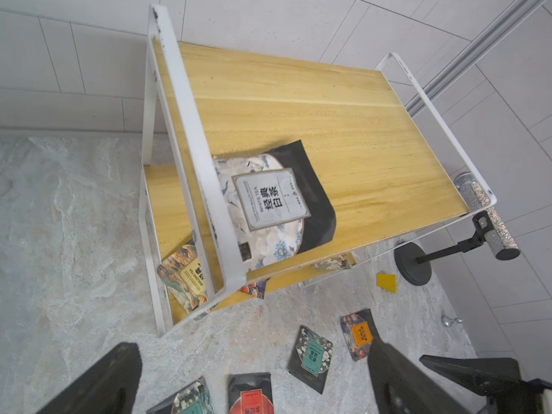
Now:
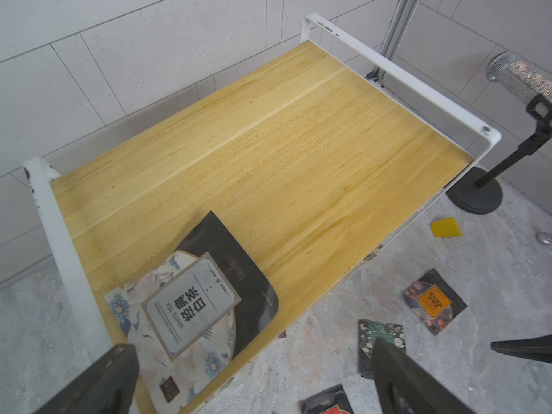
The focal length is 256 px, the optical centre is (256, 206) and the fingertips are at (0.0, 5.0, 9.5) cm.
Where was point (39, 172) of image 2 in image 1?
[167, 17]
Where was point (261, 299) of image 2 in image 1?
[326, 222]
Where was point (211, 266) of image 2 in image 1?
[291, 180]
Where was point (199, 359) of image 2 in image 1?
[272, 241]
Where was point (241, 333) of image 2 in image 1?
[306, 239]
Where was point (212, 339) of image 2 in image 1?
[284, 232]
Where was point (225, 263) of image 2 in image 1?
[302, 184]
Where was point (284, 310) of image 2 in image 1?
[337, 239]
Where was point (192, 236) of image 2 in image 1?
[279, 151]
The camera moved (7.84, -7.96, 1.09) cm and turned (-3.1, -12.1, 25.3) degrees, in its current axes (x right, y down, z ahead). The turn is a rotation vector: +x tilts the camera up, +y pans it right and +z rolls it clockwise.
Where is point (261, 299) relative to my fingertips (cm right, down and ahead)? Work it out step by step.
Match in image 1: (326, 222)
Lens distortion: small
With the camera's turn undone = (326, 222) rotated by (3.1, 12.1, -25.3) degrees = (384, 163)
Disparity in y = 163 - 299 = -136 px
Pixels from centre = 163 - 206 = -43 px
Depth = (focal length · move down - pixels from centre · move ahead) / disparity = (256 · (-7.96) - (-43) · 1.09) / (-136) = (-2037.76 - (-46.87)) / (-136) = -1990.89 / (-136) = 14.6 cm
Right of the camera ≈ 0.3 cm
Down from the camera ≈ 4.9 cm
From the fingertips = (right, down, depth) - fingertips = (0.3, 4.9, 14.6) - (0.0, 5.0, 9.5) = (0.3, -0.1, 5.1) cm
Between the fingers? no
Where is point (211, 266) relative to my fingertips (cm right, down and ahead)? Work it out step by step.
Match in image 1: (291, 180)
Lens distortion: small
With the camera's turn undone = (291, 180) rotated by (3.1, 12.1, -25.3) degrees = (328, 139)
Disparity in y = 139 - 266 = -127 px
Pixels from centre = 139 - 206 = -67 px
Depth = (focal length · move down - pixels from centre · move ahead) / disparity = (256 · (-7.96) - (-67) · 1.09) / (-127) = (-2037.76 - (-73.03)) / (-127) = -1964.73 / (-127) = 15.5 cm
Right of the camera ≈ -2.7 cm
Down from the camera ≈ 3.4 cm
From the fingertips = (right, down, depth) - fingertips = (-2.7, 3.4, 15.5) - (0.0, 5.0, 9.5) = (-2.7, -1.6, 6.0) cm
Between the fingers? no
